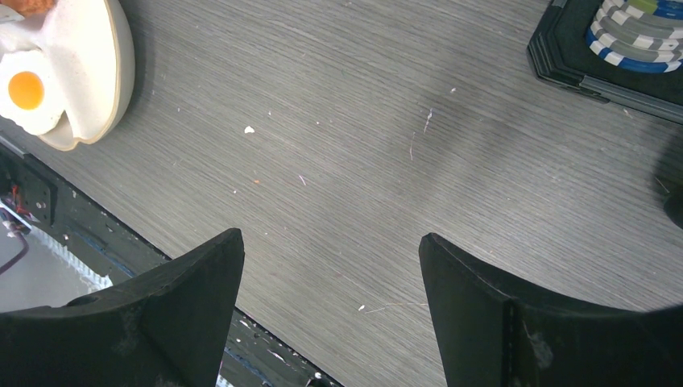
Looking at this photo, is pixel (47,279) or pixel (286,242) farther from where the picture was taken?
pixel (47,279)
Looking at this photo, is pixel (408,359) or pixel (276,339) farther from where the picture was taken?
pixel (276,339)
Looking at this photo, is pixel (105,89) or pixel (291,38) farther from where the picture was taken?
pixel (105,89)
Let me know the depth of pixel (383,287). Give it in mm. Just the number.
294
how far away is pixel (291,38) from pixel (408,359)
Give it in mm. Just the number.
284
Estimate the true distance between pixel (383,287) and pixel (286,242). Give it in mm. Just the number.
98
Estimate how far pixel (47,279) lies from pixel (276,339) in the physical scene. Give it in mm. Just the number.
432
